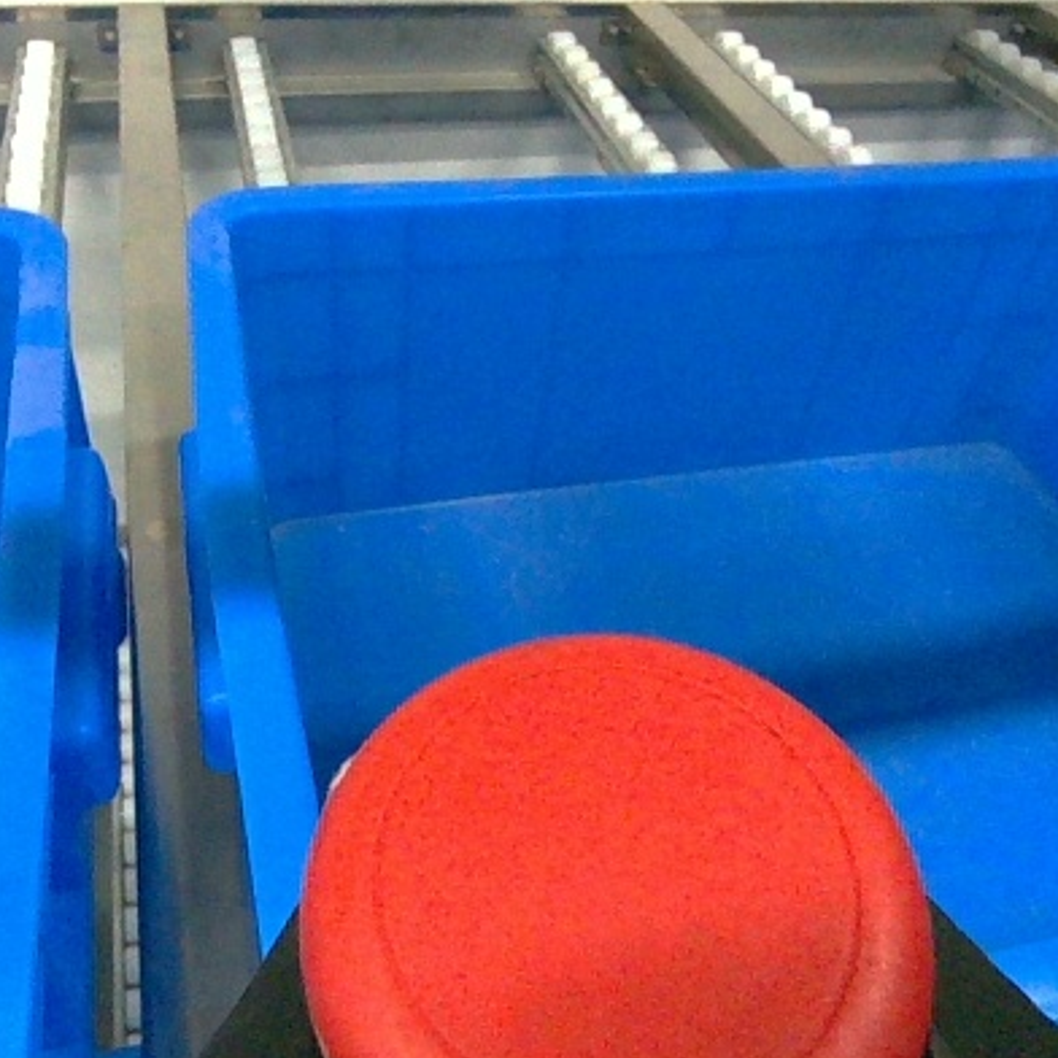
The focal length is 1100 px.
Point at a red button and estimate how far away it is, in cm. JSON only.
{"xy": [619, 897], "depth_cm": 6.5}
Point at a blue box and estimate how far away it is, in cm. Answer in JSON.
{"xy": [676, 346], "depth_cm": 47.8}
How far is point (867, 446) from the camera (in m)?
0.56
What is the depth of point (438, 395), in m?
0.46
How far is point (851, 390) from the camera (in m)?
0.53
